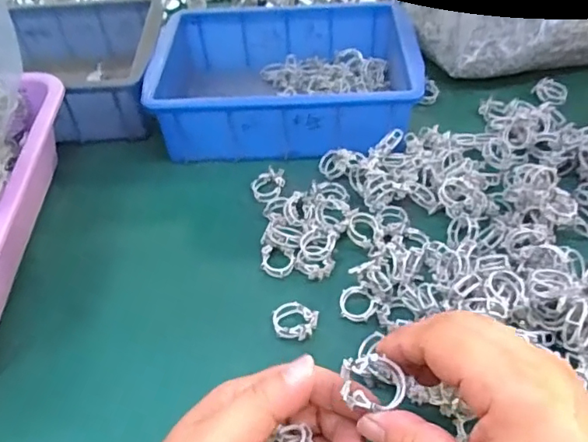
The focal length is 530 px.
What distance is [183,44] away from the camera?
0.572 m

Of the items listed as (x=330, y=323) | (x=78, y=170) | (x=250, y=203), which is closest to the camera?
(x=330, y=323)

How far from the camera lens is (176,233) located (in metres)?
0.448

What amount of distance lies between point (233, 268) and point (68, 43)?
1.246 feet

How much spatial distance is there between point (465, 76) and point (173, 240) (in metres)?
0.339

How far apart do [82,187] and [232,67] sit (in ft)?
0.723

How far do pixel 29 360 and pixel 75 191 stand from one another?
0.566 feet

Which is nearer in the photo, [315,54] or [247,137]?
[247,137]

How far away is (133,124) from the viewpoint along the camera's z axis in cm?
50.7

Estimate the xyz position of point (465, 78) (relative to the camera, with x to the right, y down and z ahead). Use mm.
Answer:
(178, -147, 547)

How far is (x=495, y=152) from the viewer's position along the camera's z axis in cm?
46.3

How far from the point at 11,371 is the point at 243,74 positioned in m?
0.387

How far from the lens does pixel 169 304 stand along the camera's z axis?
39.6 cm

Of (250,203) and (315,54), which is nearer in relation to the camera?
(250,203)

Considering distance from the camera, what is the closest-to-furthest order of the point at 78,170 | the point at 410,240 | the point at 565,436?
1. the point at 565,436
2. the point at 410,240
3. the point at 78,170

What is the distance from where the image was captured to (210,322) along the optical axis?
0.383 m

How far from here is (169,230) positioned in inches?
17.76

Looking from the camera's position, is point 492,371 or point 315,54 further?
point 315,54

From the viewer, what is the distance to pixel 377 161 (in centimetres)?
45.2

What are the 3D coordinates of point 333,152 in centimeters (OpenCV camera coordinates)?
(3.5, -6.2, 47.4)

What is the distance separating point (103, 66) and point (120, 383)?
15.76 inches

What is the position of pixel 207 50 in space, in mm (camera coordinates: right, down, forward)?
(-96, -188, 585)

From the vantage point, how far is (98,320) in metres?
0.384
